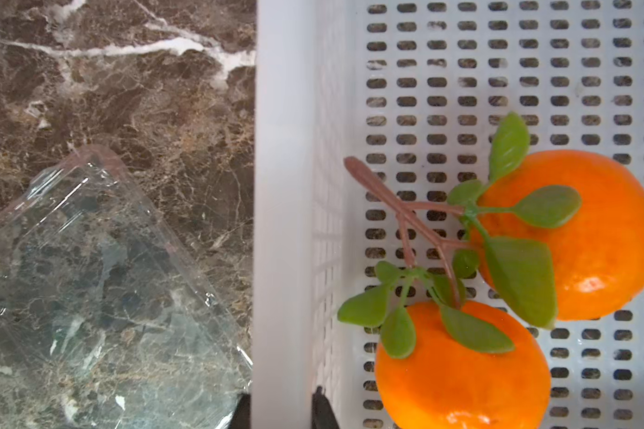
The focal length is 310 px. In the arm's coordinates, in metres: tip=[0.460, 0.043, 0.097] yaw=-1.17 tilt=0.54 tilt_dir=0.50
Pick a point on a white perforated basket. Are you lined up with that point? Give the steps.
White perforated basket: at (280, 188)
Going straight down, the gripper lands at: (279, 409)
Gap right in the picture ≈ 0.003 m
Gap up in the picture ≈ 0.058 m
Picture right, in the arm's axes = (cos(yaw), sin(yaw)) = (cos(-1.17), sin(-1.17)) = (0.390, -0.921)
Picture up, in the arm's axes = (-sin(yaw), cos(yaw)) = (0.921, 0.390)
Move = gap right * picture right + gap up * picture up = 0.003 * (0.390, -0.921) + 0.058 * (0.921, 0.390) = (0.055, 0.020) m
Target = tip + move = (0.460, 0.043) + (0.055, 0.020) = (0.515, 0.063) m
Length of the move = sqrt(0.055^2 + 0.020^2) = 0.059 m
Lined up (within 0.02 m)? 0.059 >= 0.02, so no
